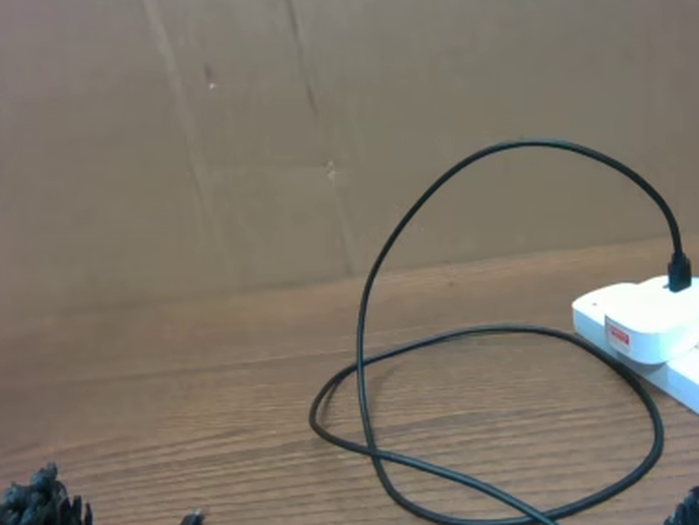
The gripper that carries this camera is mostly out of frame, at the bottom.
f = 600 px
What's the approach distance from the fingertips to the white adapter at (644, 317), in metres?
0.263 m
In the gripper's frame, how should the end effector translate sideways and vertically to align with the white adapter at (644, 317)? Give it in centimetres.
15.8 cm right, then 9.6 cm down
